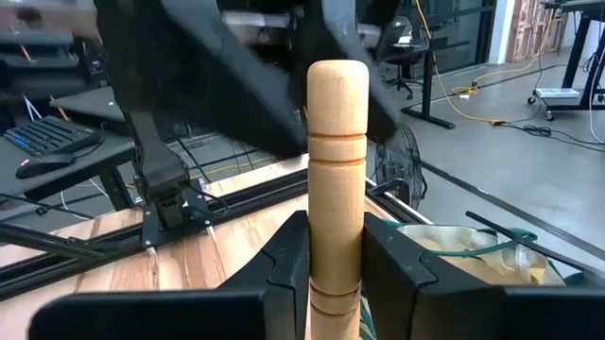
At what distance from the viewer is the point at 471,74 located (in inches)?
180.81

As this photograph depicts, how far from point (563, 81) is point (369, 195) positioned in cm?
380.9

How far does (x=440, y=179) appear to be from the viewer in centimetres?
221.8

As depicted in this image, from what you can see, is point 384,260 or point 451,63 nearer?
point 384,260

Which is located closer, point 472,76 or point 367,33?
point 367,33

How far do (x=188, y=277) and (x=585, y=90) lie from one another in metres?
3.729

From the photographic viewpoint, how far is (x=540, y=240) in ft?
5.174

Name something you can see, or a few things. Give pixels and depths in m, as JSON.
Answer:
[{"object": "pale wooden handle", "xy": [337, 179], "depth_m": 0.085}]

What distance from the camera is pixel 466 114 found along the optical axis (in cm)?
324.3

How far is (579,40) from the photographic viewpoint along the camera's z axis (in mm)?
2962

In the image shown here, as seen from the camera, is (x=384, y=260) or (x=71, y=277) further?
(x=71, y=277)

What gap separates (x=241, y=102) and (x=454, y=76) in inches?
205.72

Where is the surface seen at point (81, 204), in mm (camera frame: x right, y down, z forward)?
(-1737, 267, 2321)

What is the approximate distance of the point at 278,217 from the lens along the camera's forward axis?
607 millimetres

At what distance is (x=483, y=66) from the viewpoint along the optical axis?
488.8 centimetres

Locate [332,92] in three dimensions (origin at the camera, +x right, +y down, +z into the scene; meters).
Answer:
(0.006, -0.020, 0.080)

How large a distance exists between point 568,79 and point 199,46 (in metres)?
4.208

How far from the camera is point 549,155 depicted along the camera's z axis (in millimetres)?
2333
